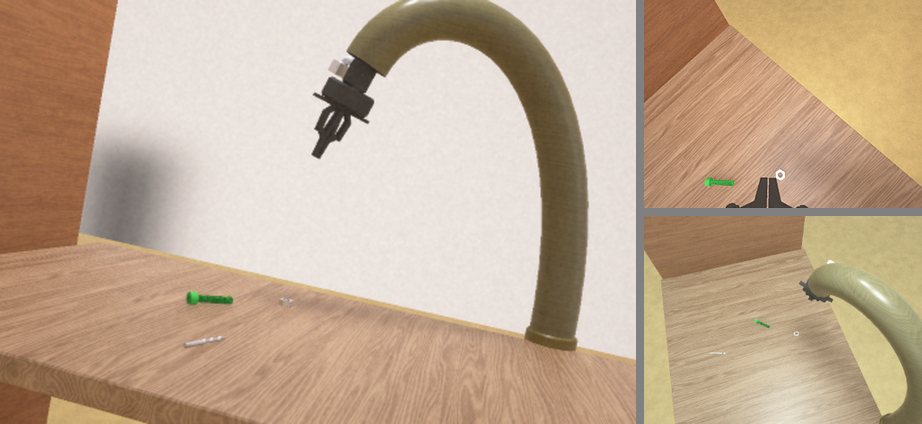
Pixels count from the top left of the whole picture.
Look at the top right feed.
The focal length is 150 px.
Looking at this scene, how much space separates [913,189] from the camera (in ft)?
1.074

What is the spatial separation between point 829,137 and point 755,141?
7.09 inches

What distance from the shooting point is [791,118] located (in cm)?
39.5

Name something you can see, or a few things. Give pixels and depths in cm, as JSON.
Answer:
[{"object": "bolt", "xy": [718, 182], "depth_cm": 35.7}, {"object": "nut", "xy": [777, 174], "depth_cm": 35.2}]

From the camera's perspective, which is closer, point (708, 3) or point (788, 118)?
point (788, 118)

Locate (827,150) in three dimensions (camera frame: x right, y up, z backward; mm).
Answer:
(101, -108, -365)

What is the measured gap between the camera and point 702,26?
0.501m

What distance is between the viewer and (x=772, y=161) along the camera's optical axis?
0.371 metres

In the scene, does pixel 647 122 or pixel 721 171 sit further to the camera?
pixel 647 122

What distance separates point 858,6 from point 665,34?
1.456 metres

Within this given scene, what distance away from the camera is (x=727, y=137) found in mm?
400

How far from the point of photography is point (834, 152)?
0.361 m

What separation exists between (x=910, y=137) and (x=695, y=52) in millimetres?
1266

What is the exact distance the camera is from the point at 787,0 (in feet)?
4.763

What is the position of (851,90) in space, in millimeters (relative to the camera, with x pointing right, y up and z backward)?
(485, 95, -1141)

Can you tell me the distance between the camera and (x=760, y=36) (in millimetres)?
1377

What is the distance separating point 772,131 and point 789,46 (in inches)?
42.37
